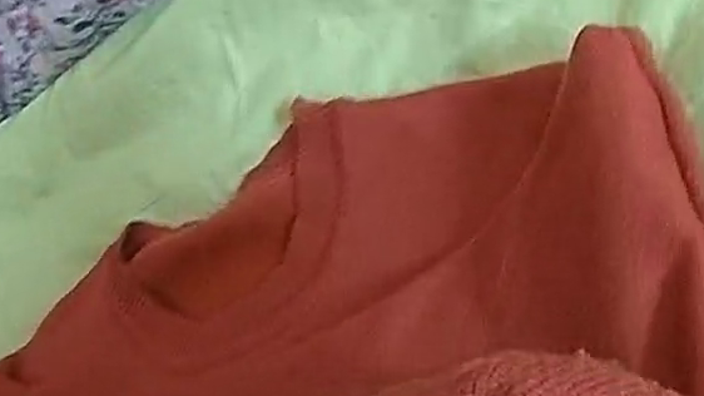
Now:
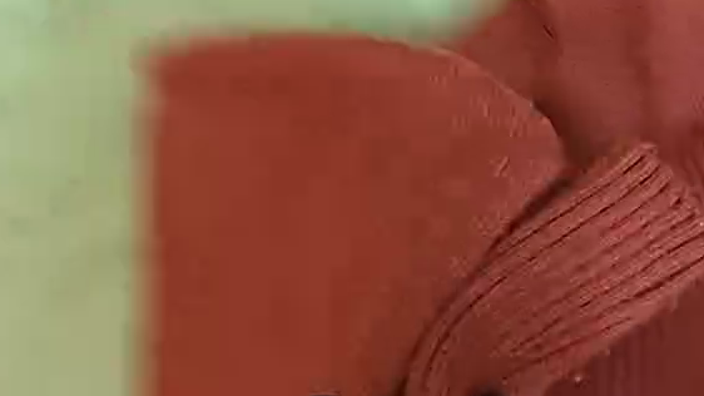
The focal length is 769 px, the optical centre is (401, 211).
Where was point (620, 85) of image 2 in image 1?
[329, 164]
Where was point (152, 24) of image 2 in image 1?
[98, 195]
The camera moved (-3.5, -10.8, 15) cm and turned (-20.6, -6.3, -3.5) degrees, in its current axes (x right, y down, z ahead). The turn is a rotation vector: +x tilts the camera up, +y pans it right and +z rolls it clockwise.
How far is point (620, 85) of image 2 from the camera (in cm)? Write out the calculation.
Match in image 1: (329, 164)
Lens distortion: too large to triangulate
Depth by eye ≈ 14.7 cm
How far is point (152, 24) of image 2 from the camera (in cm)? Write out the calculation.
Match in image 1: (98, 195)
Lens distortion: too large to triangulate
Depth by eye ≈ 29.3 cm
